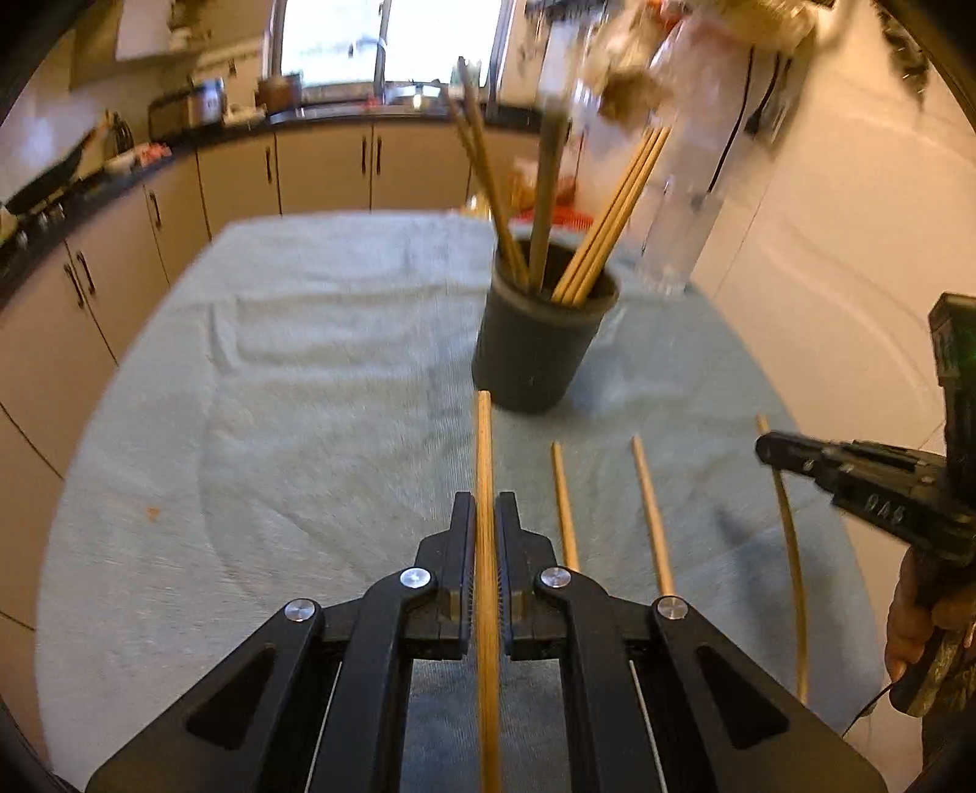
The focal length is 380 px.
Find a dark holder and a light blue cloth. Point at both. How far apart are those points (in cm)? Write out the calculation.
Dark holder: pixel (534, 342), depth ≈ 21.9 cm
Light blue cloth: pixel (290, 409), depth ≈ 23.3 cm
Gap in the image plane ≈ 16.8 cm
Depth gap = 23.3 − 21.9 = 1.4 cm
Total distance = √(gap in the image plane² + depth gap²) = √(16.8² + 1.4²) = 16.9 cm
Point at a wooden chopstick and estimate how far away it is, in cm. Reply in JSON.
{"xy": [486, 505], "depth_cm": 11.5}
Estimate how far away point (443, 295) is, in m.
0.35
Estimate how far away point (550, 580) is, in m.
0.08
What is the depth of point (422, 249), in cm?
40.5
